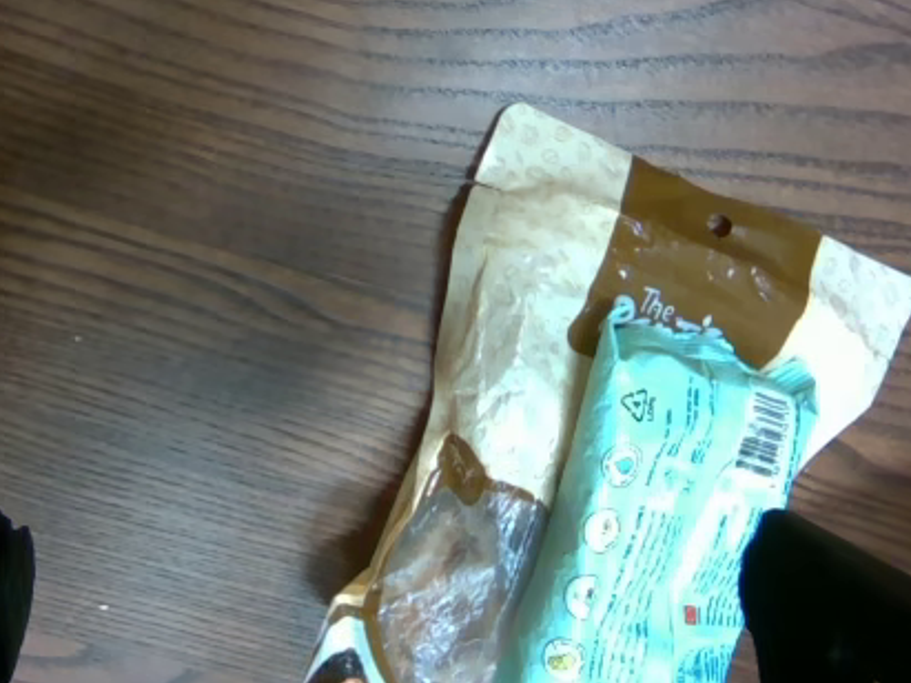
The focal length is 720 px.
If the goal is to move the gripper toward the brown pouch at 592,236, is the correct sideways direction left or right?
Right
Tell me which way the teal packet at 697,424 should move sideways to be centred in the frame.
Left
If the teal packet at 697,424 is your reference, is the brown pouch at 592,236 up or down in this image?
Up
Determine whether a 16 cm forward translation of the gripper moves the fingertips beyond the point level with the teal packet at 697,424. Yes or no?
Yes
